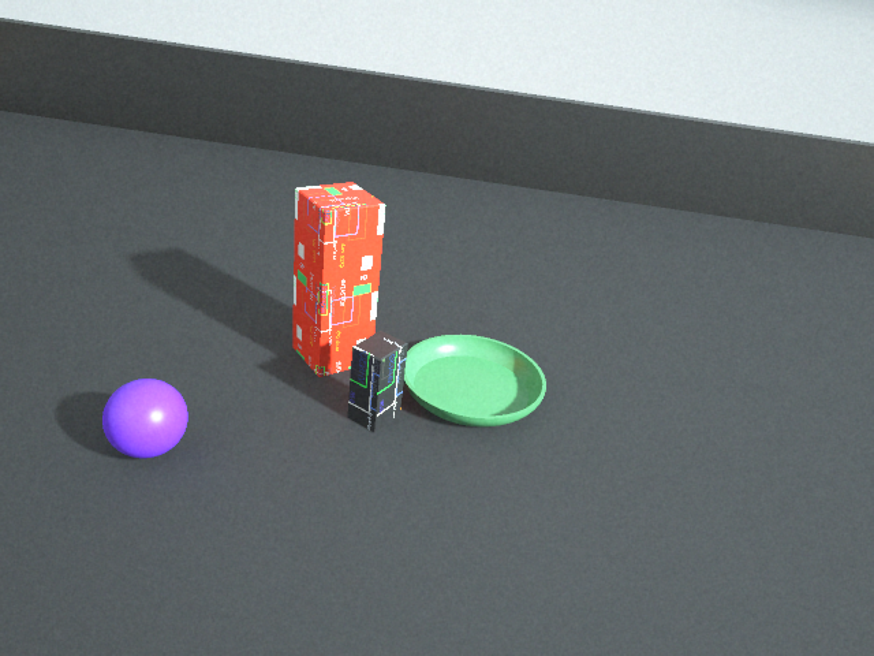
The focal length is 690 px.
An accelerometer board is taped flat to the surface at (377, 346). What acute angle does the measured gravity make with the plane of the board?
90 degrees
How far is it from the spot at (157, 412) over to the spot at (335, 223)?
6 in
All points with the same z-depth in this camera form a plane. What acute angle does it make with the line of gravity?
30 degrees
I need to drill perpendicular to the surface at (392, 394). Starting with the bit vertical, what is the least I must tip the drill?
90 degrees
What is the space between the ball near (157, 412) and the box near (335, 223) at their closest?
4 in
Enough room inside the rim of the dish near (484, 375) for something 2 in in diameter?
yes
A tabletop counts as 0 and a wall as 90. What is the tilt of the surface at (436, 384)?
0 degrees
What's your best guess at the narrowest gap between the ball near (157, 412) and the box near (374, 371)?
4 in
